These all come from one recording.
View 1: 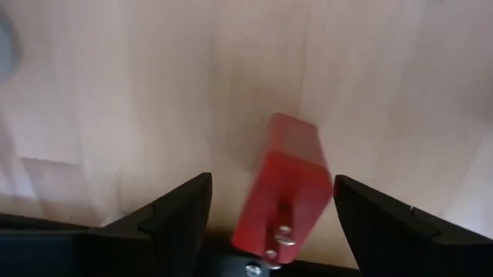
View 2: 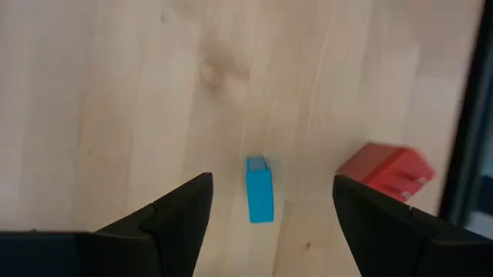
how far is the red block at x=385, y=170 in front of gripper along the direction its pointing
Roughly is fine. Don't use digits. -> two inches
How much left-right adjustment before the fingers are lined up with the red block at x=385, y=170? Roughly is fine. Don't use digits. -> right three inches
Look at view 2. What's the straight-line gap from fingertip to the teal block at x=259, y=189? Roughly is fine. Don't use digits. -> two inches
